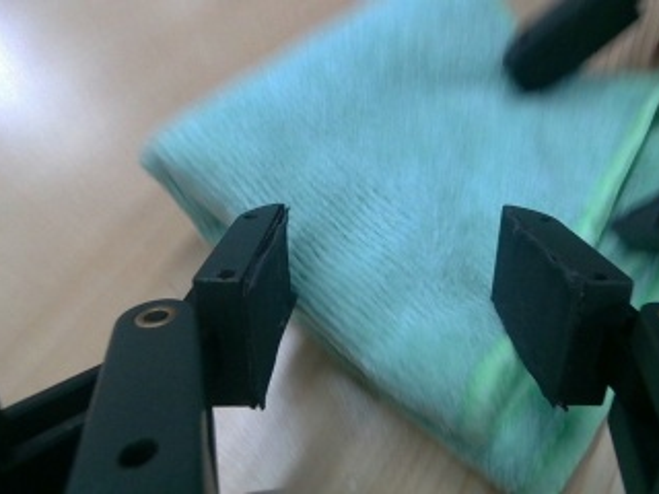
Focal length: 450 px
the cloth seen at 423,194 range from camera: 0.111 m
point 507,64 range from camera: 0.138 m
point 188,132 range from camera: 0.117 m
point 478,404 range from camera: 0.087 m
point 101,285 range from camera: 0.138 m
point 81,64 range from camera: 0.192 m
